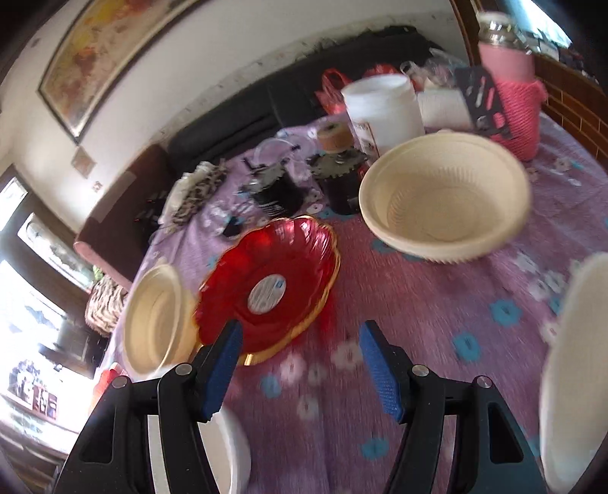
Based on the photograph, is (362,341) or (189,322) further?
(189,322)

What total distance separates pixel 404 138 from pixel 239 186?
1.004 ft

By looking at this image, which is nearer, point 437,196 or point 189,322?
point 437,196

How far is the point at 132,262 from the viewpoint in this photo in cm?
111.0

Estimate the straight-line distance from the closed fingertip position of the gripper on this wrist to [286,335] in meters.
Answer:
0.031

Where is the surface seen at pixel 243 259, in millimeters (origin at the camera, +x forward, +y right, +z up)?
(265, -67, 3)

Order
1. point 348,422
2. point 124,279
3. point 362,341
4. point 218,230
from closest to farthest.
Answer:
point 362,341, point 348,422, point 218,230, point 124,279

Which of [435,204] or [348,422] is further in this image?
[435,204]

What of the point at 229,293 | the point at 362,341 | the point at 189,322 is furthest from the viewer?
the point at 229,293

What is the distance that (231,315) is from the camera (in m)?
0.224

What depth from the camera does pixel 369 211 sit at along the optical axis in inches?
6.74

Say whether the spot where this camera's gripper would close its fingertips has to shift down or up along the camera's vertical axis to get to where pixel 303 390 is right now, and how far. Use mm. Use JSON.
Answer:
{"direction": "down", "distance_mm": 61}

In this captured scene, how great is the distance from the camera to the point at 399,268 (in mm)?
181

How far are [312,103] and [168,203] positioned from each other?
925 millimetres

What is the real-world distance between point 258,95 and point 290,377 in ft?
4.444

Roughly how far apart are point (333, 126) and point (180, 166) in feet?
4.926

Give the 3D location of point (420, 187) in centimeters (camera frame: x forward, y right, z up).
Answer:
(19.7, 11.7, 7.3)

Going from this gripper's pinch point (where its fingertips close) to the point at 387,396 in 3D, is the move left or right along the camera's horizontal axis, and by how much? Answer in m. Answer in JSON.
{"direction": "right", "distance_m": 0.030}

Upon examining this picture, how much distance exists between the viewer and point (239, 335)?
0.108 meters

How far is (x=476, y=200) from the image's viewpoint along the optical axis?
161 mm

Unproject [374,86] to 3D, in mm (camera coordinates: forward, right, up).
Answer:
(192, 81, 192)

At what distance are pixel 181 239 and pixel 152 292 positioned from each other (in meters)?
0.161

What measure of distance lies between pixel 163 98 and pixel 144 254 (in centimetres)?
110.9

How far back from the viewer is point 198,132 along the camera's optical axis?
119.0 centimetres

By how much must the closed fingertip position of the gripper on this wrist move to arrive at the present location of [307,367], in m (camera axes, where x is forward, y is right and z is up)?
(0.039, 0.004, -0.045)

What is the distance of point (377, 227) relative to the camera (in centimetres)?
15.6

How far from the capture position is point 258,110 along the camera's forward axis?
108.5 cm
